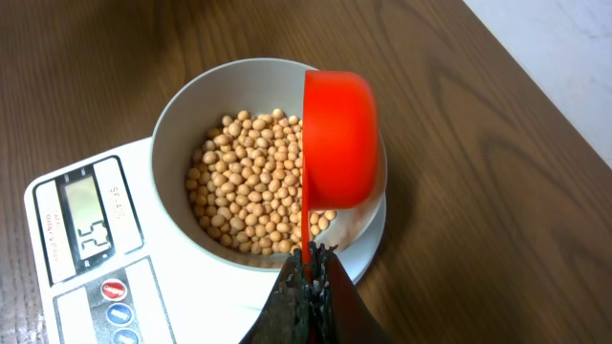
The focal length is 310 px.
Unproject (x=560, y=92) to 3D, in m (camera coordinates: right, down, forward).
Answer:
(0.267, -0.081, 0.319)

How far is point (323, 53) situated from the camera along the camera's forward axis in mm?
306

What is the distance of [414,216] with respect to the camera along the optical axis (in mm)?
250

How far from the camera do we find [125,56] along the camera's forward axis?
26.8cm

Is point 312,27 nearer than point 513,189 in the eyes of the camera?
No

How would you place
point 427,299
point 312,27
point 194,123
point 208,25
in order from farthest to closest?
point 312,27 → point 208,25 → point 427,299 → point 194,123

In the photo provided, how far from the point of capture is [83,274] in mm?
182

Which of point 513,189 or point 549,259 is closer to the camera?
point 549,259

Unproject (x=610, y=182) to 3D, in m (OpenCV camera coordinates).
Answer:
(0.298, 0.011, 0.298)

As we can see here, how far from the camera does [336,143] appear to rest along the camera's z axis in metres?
0.116

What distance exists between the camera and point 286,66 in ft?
0.603

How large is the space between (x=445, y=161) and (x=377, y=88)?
9.3cm

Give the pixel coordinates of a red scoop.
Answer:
(339, 138)

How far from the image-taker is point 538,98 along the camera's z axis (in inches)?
12.95

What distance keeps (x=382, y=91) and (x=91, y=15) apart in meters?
0.277

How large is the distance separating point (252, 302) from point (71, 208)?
0.427ft

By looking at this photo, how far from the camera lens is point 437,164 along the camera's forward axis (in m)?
0.274

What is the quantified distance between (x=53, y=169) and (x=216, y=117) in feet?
0.439
